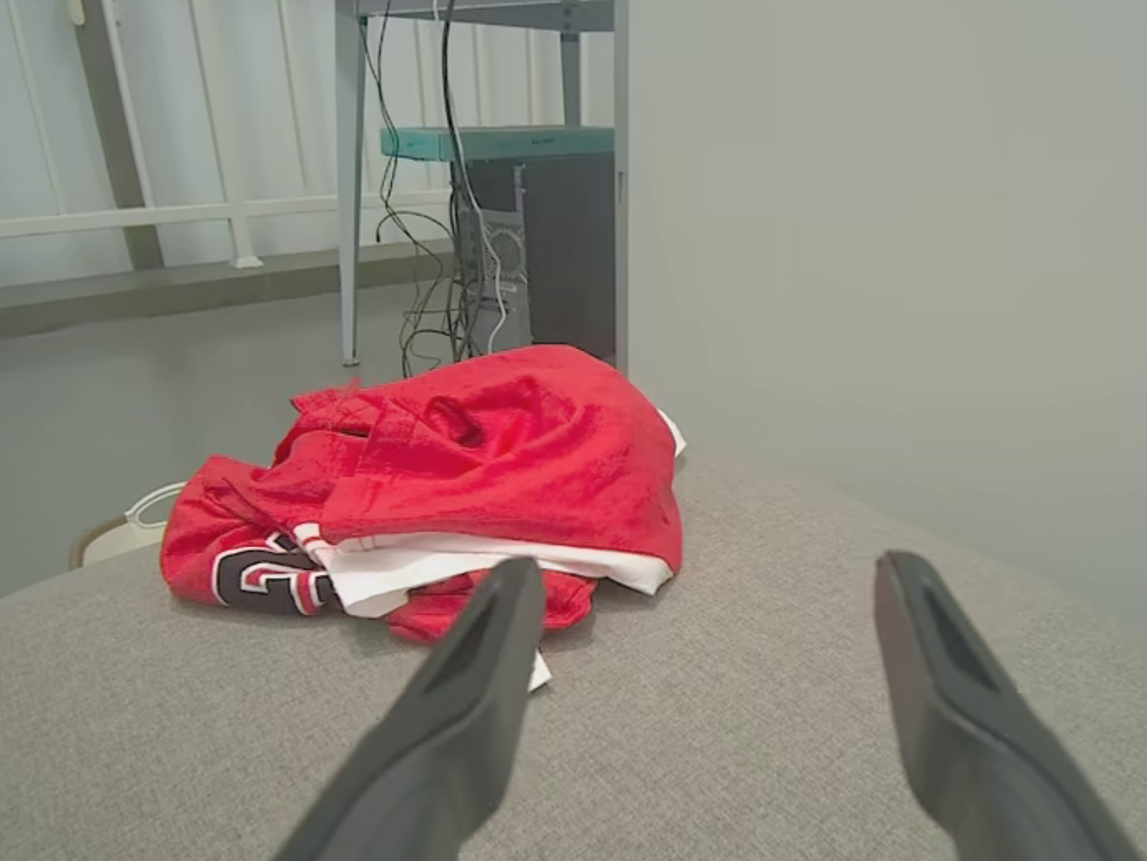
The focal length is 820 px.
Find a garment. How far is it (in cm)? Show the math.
Location: (413, 487)
Endpoints: (169, 525), (671, 473)
Span in the image = √((671 − 169)² + (525 − 473)²) = 505 px
Actual span ≈ 23.9 cm
Distance = focal length × actual span ÷ span in the image = 820 × 23.9 ÷ 505 = 38.8 cm
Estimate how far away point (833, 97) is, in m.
0.74
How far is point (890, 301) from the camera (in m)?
0.76
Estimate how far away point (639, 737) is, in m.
0.30
